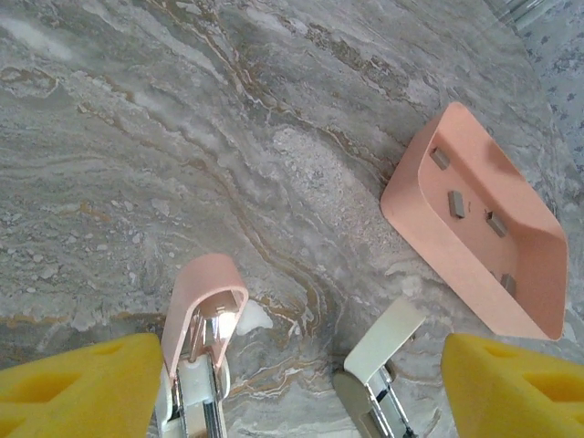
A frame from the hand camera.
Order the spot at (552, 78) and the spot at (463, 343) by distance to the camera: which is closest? the spot at (463, 343)
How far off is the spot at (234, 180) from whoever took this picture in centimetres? about 21 cm
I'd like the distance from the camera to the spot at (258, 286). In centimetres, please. about 20 cm
